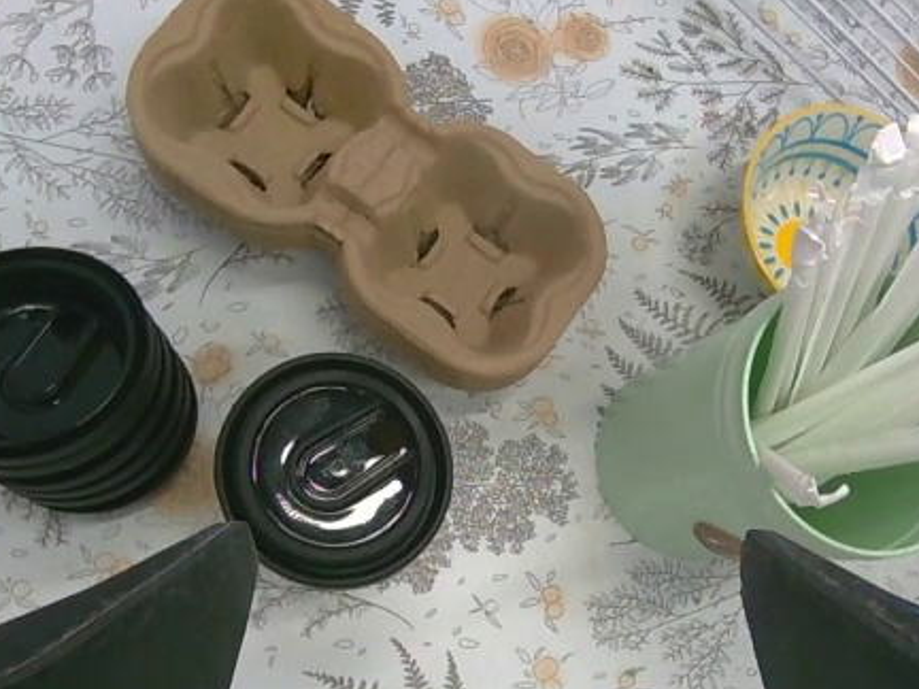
sideways move to the round black lid @ (24, 347): left 19 cm
gripper tip distance to the cup @ (686, 485): 21 cm
the small patterned bowl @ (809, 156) left or right of hand: right
